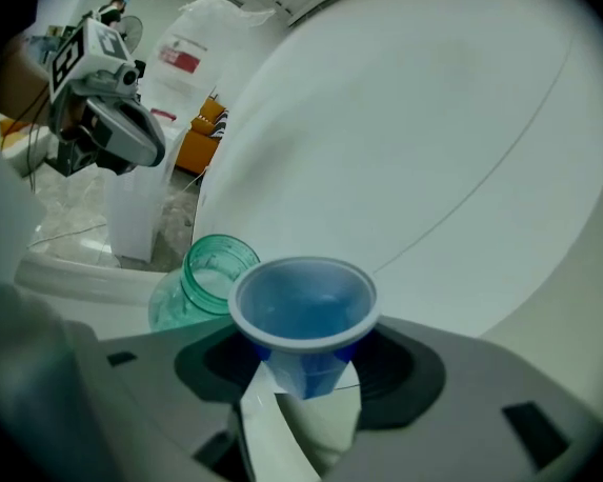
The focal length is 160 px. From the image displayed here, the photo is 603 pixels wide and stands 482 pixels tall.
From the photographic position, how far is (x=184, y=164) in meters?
1.274

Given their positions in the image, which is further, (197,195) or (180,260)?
(197,195)

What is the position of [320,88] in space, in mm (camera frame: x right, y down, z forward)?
(44, -360, 283)

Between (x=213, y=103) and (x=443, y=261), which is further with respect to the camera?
(x=213, y=103)

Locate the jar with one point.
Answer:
(206,279)

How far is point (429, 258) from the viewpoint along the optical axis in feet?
0.371

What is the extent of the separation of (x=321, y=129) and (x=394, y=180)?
0.592ft

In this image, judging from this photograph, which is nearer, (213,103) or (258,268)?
(258,268)

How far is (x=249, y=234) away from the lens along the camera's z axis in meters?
0.354

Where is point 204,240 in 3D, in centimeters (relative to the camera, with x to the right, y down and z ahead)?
(-8.5, 0.0, 12.8)

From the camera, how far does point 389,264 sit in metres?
0.138

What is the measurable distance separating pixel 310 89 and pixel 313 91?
0.051 feet

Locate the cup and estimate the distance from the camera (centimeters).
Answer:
[304,315], 10.8 centimeters

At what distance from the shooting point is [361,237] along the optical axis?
164mm

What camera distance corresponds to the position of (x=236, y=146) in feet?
2.289

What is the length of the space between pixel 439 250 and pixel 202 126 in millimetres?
1818

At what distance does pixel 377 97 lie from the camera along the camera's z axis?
0.173m

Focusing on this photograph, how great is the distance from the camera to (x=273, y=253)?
27.5cm

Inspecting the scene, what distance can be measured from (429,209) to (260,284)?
15.4 cm
